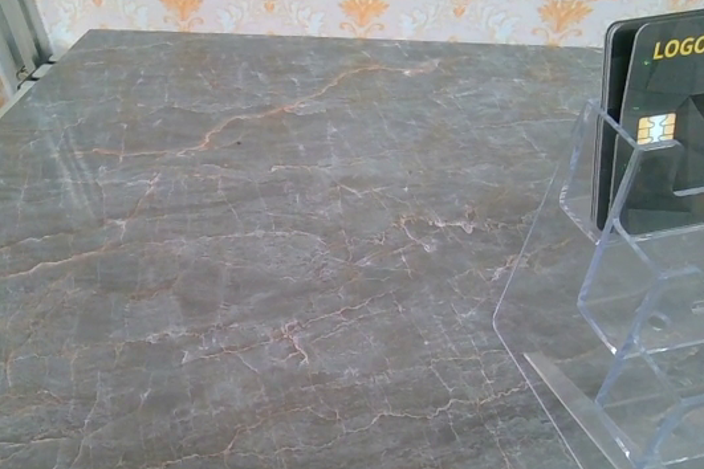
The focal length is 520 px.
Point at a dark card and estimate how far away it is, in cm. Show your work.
Location: (655, 123)
Edge pixels: (663, 19), (663, 228)
Span in pixels = 228 - 19 = 209 px
Actual span ≈ 5.4 cm
Depth = focal length * actual span / span in pixels = 520 * 5.4 / 209 = 13.4 cm
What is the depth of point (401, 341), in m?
0.213
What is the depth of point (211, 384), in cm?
20.3
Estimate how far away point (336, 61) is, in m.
0.379
